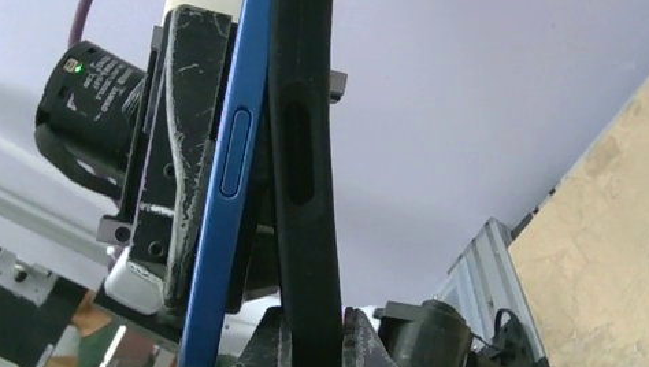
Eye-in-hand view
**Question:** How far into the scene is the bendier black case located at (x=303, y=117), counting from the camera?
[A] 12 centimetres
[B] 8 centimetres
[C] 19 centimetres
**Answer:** [A]

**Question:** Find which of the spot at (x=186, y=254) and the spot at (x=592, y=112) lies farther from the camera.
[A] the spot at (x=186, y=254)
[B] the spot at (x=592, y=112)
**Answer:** [B]

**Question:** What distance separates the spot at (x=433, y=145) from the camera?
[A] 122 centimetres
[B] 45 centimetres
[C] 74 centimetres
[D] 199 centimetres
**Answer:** [C]

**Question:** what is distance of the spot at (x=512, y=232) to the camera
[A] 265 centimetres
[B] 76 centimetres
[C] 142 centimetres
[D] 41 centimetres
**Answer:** [B]

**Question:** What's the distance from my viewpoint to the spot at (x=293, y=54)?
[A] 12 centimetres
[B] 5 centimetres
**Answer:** [A]

